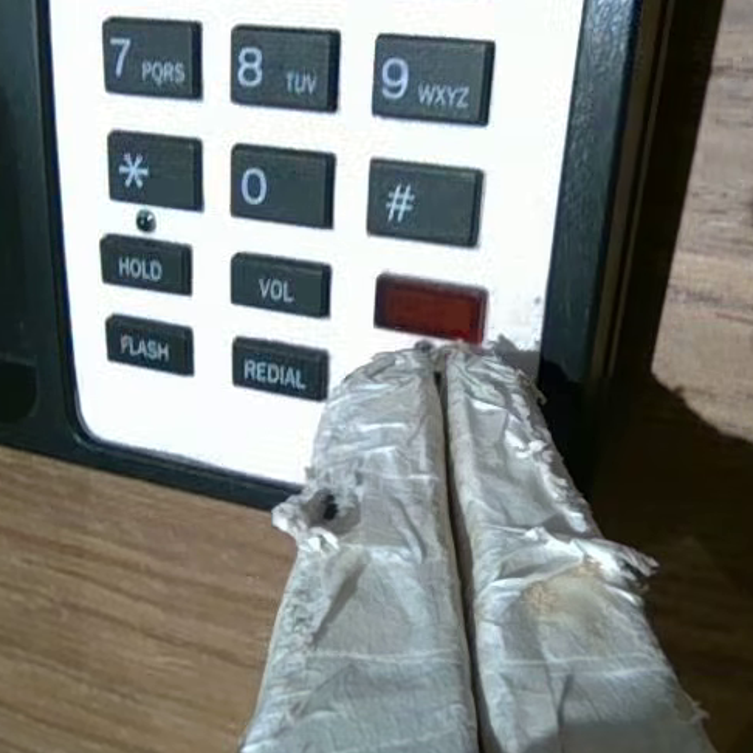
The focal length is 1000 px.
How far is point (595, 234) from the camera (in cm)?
12.3
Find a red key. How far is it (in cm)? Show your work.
Position in the image: (431, 304)
Edge pixels: (376, 300), (486, 316)
Apparent size = √((486 - 376)² + (316 - 300)²) = 111 px
Real size ≈ 1.5 cm
Depth = focal length · real size / apparent size = 1000 · 1.5 / 111 = 13.5 cm
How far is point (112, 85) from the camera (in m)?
0.14
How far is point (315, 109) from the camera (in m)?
0.13
